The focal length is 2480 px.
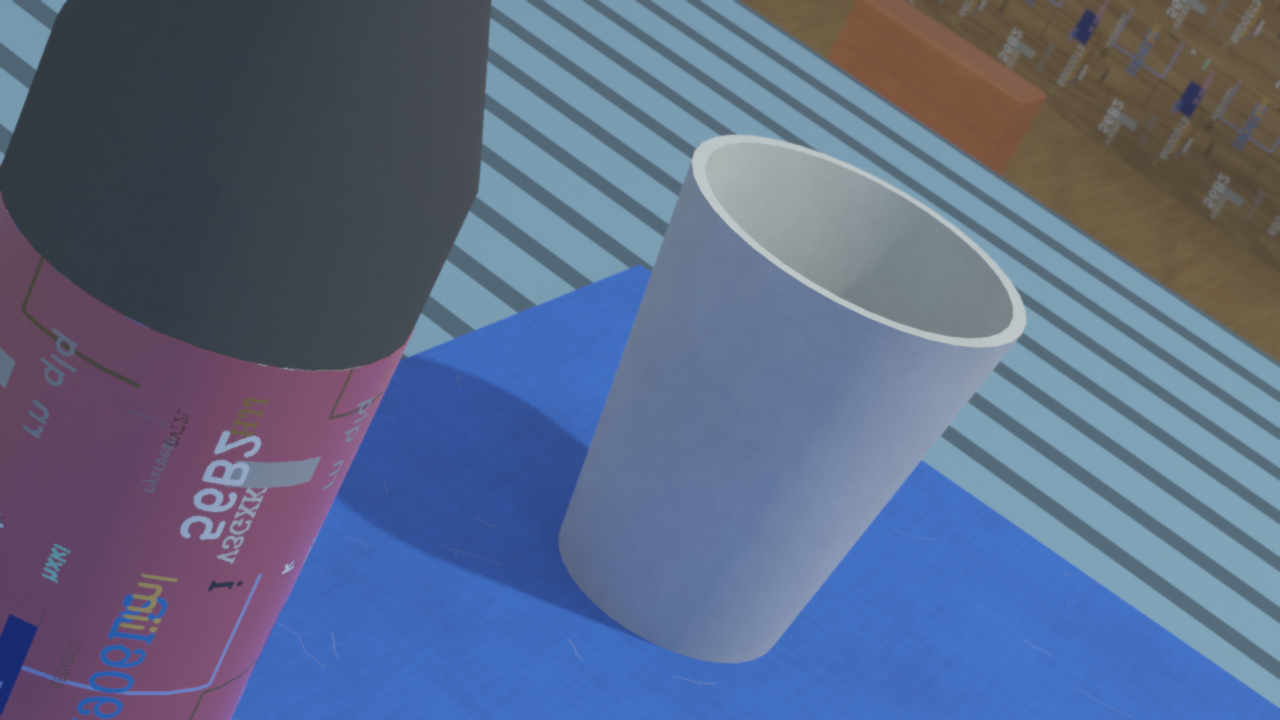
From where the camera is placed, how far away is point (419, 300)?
334 millimetres

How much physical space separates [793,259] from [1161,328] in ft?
1.05

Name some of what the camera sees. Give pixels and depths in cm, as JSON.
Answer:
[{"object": "cup", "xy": [774, 393], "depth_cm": 49.2}]

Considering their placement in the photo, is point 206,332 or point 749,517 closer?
point 206,332

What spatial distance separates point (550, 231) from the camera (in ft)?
2.25

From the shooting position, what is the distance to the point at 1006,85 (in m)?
2.52

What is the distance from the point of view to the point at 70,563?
1.084 feet

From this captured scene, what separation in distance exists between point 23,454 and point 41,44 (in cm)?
34.2

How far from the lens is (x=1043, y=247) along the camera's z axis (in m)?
0.86

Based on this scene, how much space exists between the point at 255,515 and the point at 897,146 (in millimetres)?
570

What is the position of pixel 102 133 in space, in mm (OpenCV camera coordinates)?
(-67, -28, 309)

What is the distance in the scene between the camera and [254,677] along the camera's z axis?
45.9 centimetres

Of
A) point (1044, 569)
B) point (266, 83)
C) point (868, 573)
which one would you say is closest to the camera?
point (266, 83)

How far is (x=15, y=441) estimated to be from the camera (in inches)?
12.83

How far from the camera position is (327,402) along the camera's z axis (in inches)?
12.96

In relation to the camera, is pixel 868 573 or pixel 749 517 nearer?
pixel 749 517

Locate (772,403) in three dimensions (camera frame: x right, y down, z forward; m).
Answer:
(0.026, 0.009, 0.493)

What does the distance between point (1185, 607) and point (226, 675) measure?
370 millimetres
